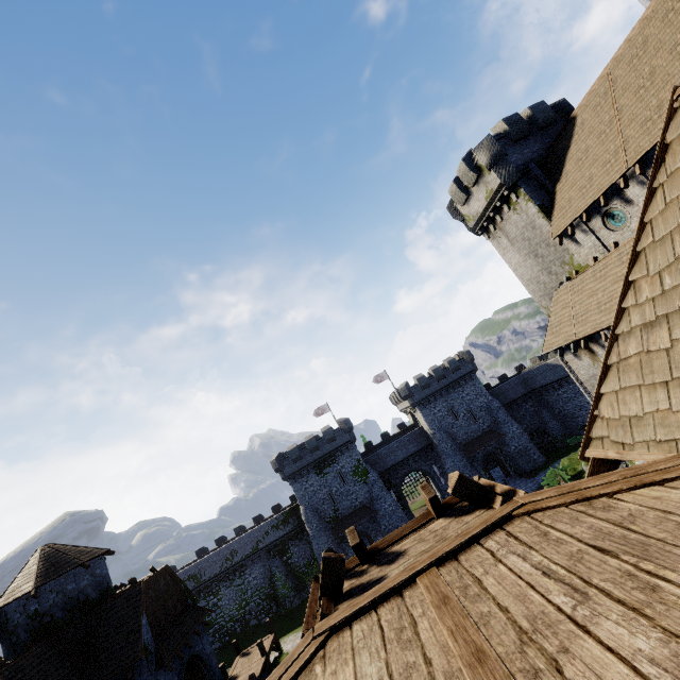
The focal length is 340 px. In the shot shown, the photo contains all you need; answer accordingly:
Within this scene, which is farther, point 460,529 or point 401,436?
point 401,436

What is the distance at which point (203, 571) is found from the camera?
4428cm

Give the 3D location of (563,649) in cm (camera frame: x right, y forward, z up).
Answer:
(132, 201, -183)

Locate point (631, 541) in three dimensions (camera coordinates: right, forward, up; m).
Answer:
(2.17, 2.53, -1.50)

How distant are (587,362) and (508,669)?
76.8 feet

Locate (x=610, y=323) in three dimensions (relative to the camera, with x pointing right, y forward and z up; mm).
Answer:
(13868, 17438, 845)

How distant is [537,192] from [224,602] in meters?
55.9

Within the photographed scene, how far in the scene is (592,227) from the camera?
770 inches

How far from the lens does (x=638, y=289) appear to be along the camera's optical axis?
3.99 metres

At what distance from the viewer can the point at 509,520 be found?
3.79 m

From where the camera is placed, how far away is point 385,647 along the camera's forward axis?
2924 mm

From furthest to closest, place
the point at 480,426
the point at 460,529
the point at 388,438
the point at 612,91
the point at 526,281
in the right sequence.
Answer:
1. the point at 388,438
2. the point at 480,426
3. the point at 526,281
4. the point at 612,91
5. the point at 460,529

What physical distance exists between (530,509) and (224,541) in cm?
5609

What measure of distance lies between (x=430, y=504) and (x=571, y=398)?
4998cm

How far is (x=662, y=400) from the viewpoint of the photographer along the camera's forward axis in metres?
3.56

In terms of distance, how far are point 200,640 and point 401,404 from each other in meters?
37.3

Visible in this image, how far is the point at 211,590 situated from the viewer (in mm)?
44125

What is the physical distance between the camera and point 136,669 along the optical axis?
59.7 ft

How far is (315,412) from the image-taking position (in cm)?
5578

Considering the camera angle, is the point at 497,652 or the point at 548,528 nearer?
the point at 497,652

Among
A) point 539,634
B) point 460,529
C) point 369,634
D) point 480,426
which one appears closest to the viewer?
point 539,634

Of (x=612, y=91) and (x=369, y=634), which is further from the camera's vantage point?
(x=612, y=91)

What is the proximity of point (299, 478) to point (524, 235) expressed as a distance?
124 feet
